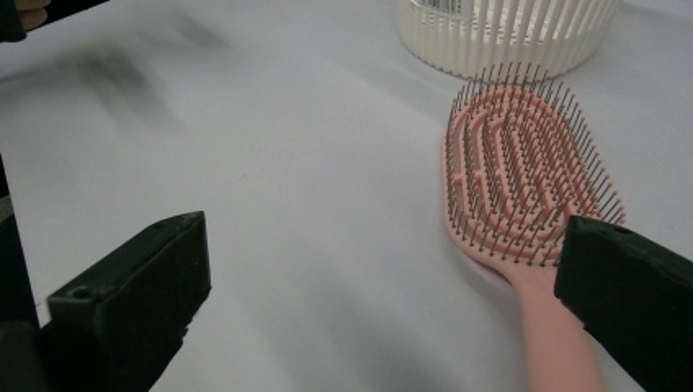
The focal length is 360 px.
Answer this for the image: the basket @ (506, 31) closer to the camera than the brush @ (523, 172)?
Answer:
nope
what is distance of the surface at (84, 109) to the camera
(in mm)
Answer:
roughly 307 mm
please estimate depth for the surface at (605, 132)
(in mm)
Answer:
roughly 204 mm
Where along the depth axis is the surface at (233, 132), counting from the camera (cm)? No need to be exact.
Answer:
roughly 26 cm
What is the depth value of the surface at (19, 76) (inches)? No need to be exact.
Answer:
roughly 14 in
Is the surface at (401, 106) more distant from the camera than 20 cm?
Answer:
yep
